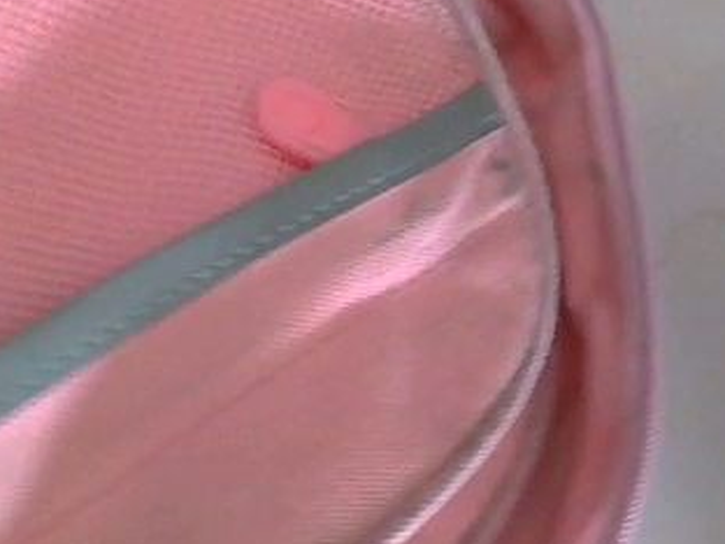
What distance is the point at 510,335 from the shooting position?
0.171 m

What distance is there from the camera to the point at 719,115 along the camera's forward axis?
34.1 cm

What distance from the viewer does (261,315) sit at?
0.158 m

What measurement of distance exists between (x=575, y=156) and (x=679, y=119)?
14.8 centimetres

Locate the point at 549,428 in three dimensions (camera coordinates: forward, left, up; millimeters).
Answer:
(190, -40, -33)

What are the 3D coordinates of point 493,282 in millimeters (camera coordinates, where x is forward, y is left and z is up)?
(174, -25, -2)

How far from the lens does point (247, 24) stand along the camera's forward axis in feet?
0.563

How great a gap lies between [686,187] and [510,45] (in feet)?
0.404

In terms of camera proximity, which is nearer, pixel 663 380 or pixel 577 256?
pixel 577 256

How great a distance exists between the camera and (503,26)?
235mm

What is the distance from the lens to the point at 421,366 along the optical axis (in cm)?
16.7

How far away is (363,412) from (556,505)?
50mm

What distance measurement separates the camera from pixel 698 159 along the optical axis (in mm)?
330

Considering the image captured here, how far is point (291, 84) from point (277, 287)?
0.038 metres

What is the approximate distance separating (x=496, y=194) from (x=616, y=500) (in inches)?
2.57

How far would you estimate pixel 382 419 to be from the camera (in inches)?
6.43

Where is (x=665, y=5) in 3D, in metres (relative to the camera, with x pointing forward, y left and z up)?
(0.344, -0.114, 0.100)

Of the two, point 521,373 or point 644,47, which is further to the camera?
point 644,47

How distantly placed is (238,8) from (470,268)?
0.062 m

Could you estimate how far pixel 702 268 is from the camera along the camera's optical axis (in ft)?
1.039
